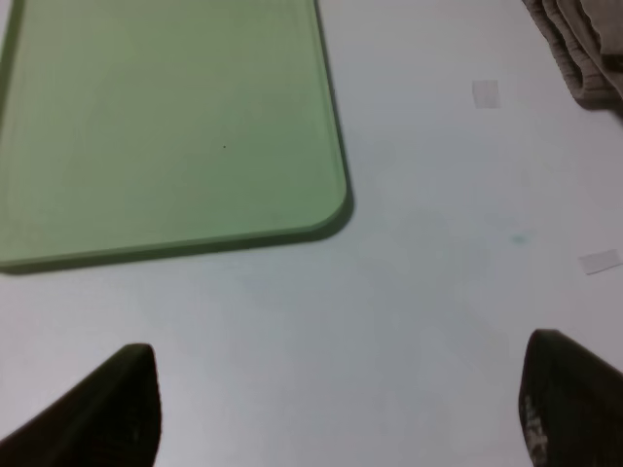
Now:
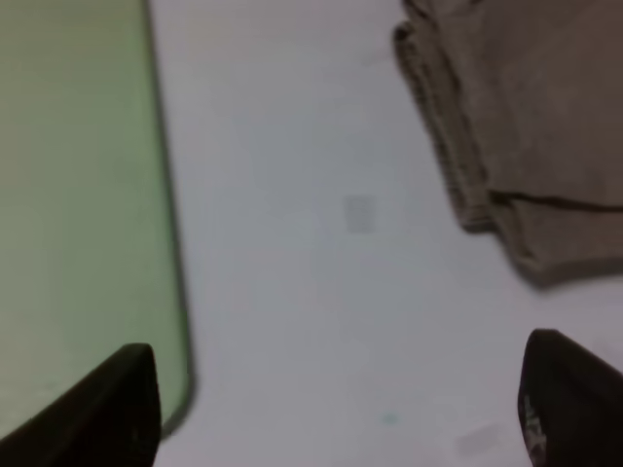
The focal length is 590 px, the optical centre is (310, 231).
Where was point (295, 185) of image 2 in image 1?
[429, 73]
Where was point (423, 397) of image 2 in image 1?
[544, 223]
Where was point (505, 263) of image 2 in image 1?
[621, 130]
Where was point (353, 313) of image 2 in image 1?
[480, 162]
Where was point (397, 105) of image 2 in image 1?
[518, 18]
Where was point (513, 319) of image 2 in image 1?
out of view
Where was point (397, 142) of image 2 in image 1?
[519, 43]
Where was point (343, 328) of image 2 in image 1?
[470, 171]
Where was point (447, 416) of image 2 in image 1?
[566, 238]
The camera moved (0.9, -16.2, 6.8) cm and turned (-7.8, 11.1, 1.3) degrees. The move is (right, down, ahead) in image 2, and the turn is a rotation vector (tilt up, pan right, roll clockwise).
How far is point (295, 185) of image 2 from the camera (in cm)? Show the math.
In image 1: (429, 73)
Lens distortion: small
With the camera's turn undone = (429, 73) rotated by (7.8, -11.1, -1.3) degrees = (311, -14)
Shift in y = -14 - 185 = -199 px
Pixels from centre = -14 - 231 = -245 px
Depth = (focal length * move down - pixels from centre * move ahead) / shift = (590 * (-16.2) - (-245) * 6.8) / (-199) = (-9558 - (-1666)) / (-199) = -7892 / (-199) = 39.7 cm
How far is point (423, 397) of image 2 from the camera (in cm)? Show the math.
In image 1: (544, 223)
Lens distortion: small
With the camera's turn undone = (544, 223) rotated by (7.8, -11.1, -1.3) degrees = (420, 141)
Shift in y = 141 - 397 = -256 px
Pixels from centre = 141 - 231 = -90 px
Depth = (focal length * move down - pixels from centre * move ahead) / shift = (590 * (-16.2) - (-90) * 6.8) / (-256) = (-9558 - (-612)) / (-256) = -8946 / (-256) = 34.9 cm
